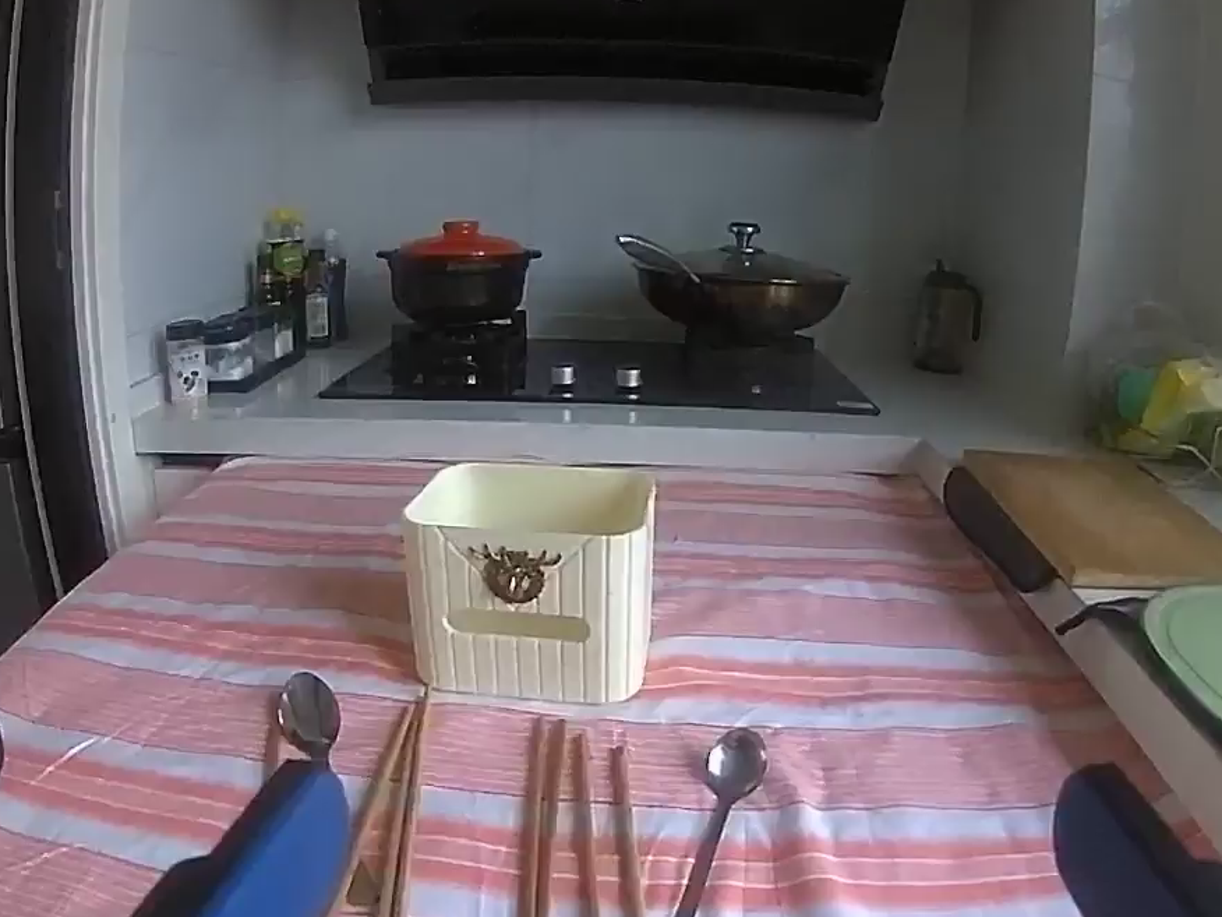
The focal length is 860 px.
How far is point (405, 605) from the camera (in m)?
0.671
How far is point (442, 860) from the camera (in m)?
0.414
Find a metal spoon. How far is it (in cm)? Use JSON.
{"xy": [740, 758], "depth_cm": 49.6}
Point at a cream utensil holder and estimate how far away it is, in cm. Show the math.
Location: (530, 563)
Opposite edges: (407, 577), (648, 589)
Span in the image = √((648 − 407)² + (589 − 577)²) = 241 px
Real span ≈ 15.8 cm
Depth = focal length × real span ÷ span in the image = 860 × 15.8 ÷ 241 = 56.4 cm
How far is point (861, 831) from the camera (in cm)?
45.5
